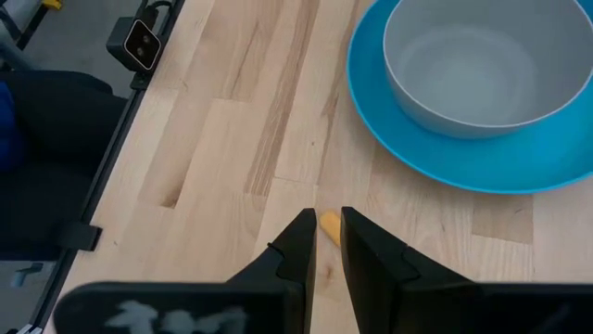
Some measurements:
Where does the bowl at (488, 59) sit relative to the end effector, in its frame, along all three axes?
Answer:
right by 17.9 cm, up by 5.3 cm and forward by 22.0 cm
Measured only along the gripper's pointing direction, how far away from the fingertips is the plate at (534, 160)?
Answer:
about 14.7 cm
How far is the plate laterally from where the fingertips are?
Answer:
right by 19.3 cm
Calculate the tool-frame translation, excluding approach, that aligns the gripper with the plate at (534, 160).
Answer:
right by 19.3 cm and down by 2.8 cm
